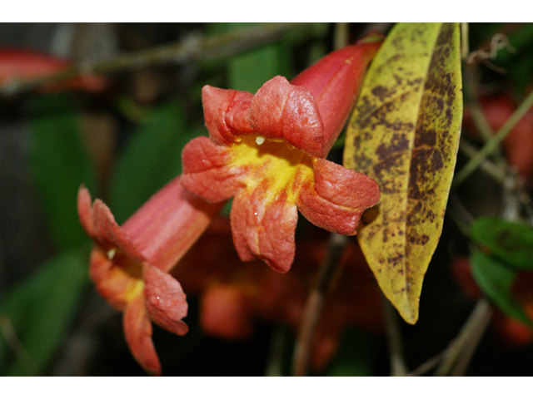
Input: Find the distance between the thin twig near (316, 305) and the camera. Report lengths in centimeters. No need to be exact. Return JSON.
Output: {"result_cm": 13}
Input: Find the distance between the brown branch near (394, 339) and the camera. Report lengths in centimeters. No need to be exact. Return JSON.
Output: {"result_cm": 14}
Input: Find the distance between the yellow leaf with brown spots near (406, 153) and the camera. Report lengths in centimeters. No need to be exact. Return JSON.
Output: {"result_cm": 10}
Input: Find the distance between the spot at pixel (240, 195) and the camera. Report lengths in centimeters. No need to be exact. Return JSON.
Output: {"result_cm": 11}
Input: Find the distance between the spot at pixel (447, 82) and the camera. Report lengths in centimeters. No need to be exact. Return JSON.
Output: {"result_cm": 10}
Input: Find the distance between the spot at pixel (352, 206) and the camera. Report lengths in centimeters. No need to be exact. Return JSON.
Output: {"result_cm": 9}
